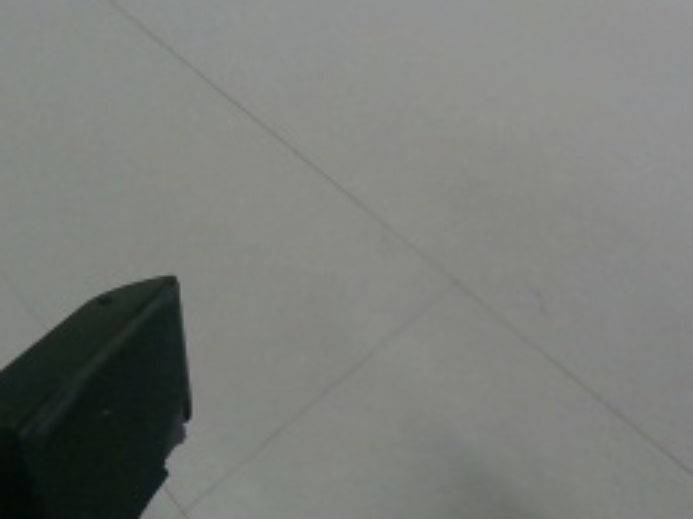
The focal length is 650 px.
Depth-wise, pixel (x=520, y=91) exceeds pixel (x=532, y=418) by 7.1 centimeters.
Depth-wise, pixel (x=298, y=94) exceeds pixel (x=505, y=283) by 5.3 centimeters.
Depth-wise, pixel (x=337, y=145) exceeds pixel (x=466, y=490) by 7.0 centimeters.
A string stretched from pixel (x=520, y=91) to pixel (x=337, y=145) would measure 7.0 centimeters.
